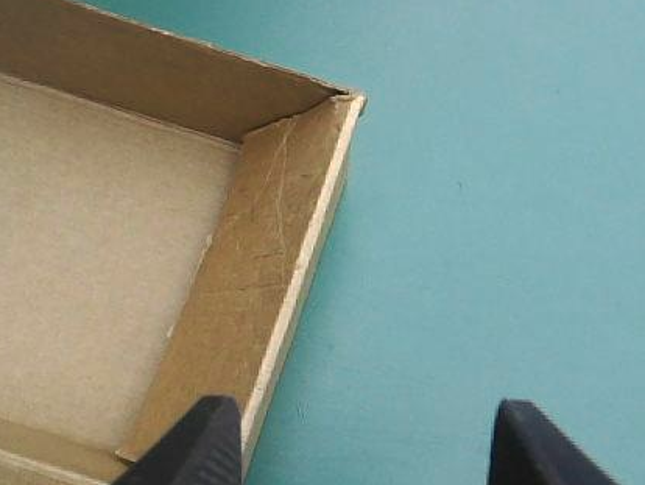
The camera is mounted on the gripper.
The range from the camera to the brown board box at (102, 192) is 42.5 centimeters.
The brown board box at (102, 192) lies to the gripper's left.
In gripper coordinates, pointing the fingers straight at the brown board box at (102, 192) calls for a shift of 14.3 centimeters to the left and 4.7 centimeters down.
